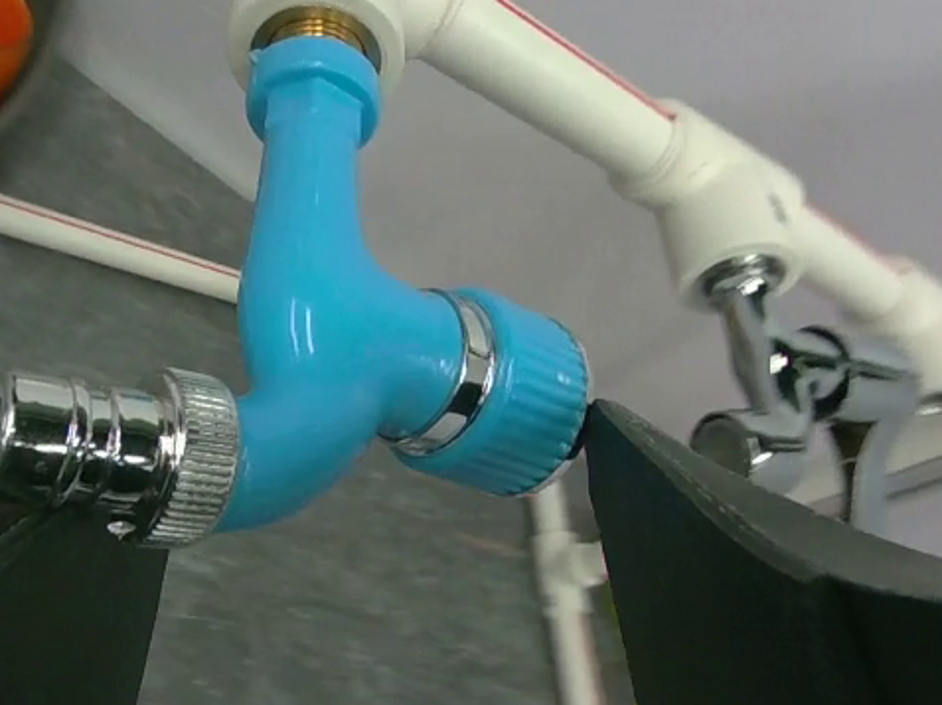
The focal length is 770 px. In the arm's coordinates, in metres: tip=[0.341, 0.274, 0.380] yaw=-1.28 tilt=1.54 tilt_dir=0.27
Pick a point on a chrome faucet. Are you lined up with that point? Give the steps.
Chrome faucet: at (806, 380)
Where the gripper would land if lowered vertically: (383, 421)
Error right in the picture ≈ 0.124 m
Error up in the picture ≈ 0.040 m
Picture right, in the arm's axes = (cos(yaw), sin(yaw)) = (cos(-1.28), sin(-1.28)) = (0.287, -0.958)
Picture up, in the arm's axes = (-sin(yaw), cos(yaw)) = (0.958, 0.287)
Move = error right × picture right + error up × picture up = 0.124 × (0.287, -0.958) + 0.040 × (0.958, 0.287) = (0.074, -0.107) m
Target = tip + move = (0.341, 0.274) + (0.074, -0.107) = (0.415, 0.167) m
Length of the move = √(0.074² + (-0.107)²) = 0.130 m
Lined up (within 0.02 m)? 0.130 ≥ 0.02, so no
